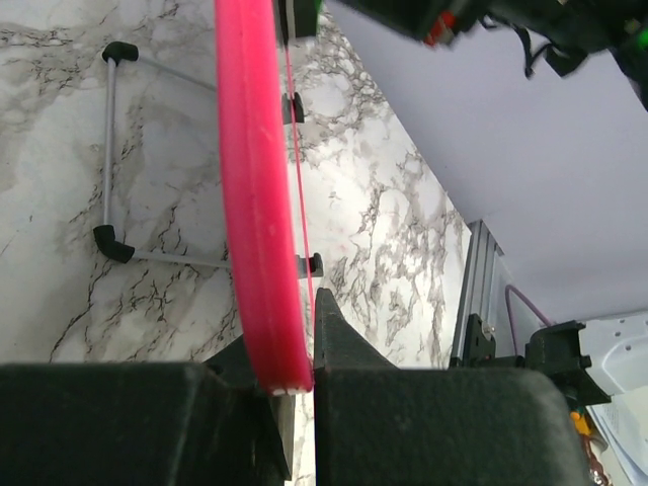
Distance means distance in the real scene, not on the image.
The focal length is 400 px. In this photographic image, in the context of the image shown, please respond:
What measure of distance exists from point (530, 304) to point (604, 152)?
31.4cm

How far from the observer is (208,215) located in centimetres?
29.3

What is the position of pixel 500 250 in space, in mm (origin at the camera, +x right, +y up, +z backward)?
(327, -5, -743)

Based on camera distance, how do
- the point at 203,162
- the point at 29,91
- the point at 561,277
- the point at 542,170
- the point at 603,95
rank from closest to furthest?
the point at 29,91
the point at 203,162
the point at 603,95
the point at 542,170
the point at 561,277

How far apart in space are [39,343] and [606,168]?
27.30 inches

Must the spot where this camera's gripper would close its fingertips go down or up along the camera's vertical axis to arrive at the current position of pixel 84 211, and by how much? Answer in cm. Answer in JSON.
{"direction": "up", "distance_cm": 4.0}

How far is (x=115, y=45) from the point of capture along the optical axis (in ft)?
0.902

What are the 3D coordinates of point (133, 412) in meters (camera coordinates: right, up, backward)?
(-0.016, -0.014, -0.033)

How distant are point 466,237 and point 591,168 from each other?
206 mm

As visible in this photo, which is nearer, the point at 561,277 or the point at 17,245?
the point at 17,245

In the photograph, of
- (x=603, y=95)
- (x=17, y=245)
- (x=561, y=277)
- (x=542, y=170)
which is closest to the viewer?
(x=17, y=245)

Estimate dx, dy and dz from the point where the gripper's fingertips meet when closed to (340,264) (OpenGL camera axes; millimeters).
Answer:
(20, 2, -241)

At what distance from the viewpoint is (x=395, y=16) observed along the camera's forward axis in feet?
0.699

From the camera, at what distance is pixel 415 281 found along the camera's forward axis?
49.0 centimetres

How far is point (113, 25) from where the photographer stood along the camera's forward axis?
0.280m

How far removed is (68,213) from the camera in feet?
0.730

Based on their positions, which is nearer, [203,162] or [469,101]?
[203,162]

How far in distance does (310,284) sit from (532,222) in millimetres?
507

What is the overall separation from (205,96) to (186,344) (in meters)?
0.200

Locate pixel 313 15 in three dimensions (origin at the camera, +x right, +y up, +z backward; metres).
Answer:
(-0.007, 0.126, -0.214)

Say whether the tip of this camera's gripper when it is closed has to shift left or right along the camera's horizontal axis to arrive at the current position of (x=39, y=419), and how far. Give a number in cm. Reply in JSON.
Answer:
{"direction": "left", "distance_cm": 1.8}

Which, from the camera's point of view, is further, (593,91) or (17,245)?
(593,91)

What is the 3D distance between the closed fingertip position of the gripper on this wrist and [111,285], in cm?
14.3

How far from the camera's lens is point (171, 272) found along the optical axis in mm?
258

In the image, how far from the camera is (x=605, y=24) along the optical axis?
229 millimetres

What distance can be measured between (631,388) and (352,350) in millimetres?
436

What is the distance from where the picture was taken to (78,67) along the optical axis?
252mm
